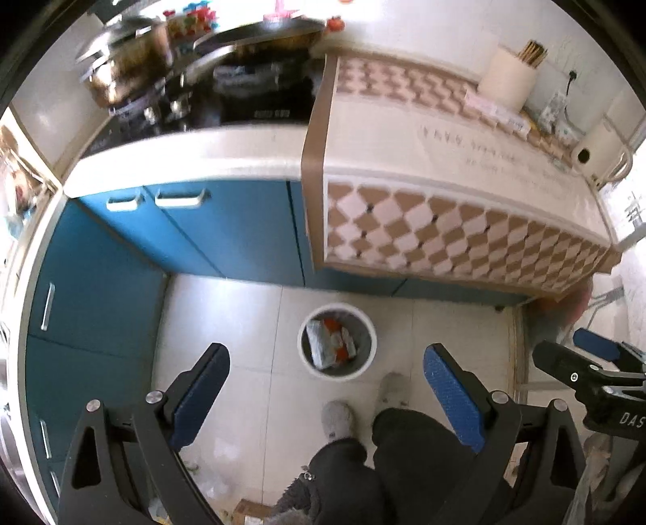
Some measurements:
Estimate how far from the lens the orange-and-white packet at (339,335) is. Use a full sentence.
Along the camera's viewing axis, the orange-and-white packet at (339,335) is 0.862 meters out.
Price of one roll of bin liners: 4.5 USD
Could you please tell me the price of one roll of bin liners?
One roll of bin liners costs 4.5 USD.
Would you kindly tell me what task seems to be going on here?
It looks like a packet is being thrown away in a bin on the kitchen floor.
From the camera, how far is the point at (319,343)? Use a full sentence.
From where the picture was taken, the point at (319,343) is about 0.766 meters away.
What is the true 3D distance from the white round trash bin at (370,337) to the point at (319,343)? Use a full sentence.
Taking depth into account, the white round trash bin at (370,337) and the point at (319,343) are 0.165 meters apart.
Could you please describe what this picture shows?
It shows a wide-angle view down into a kitchen with blue cabinets, a stove with pans, a table with a checkered cloth, and a white round bin on the tiled floor between black gripper jaws with blue pads.
